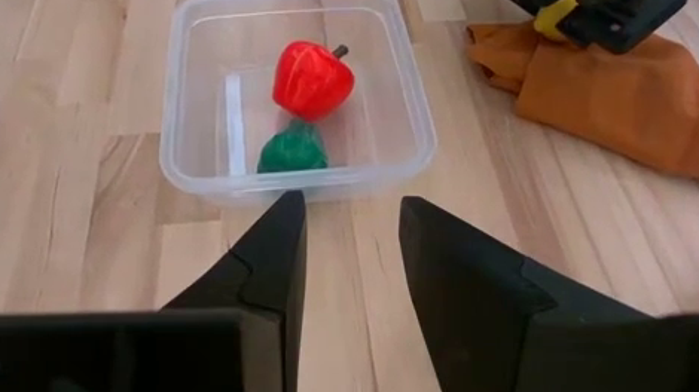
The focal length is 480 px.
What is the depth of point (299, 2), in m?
0.374
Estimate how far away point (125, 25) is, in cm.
44.8
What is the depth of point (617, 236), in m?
0.333
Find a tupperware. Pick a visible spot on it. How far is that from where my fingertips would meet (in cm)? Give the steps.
Where the fingertips would meet: pixel (349, 217), depth ≈ 10.9 cm
Tupperware: pixel (188, 85), depth ≈ 34.2 cm
Ahead = object depth − fingertip depth = 34.2 − 10.9 = 23.3 cm
Right of the fingertips ≈ -9.2 cm
Down from the fingertips ≈ -5.4 cm
Straight-line distance = √(ahead² + right² + down²) = √(23.3² + (-9.2)² + (-5.4)²) = 25.6 cm
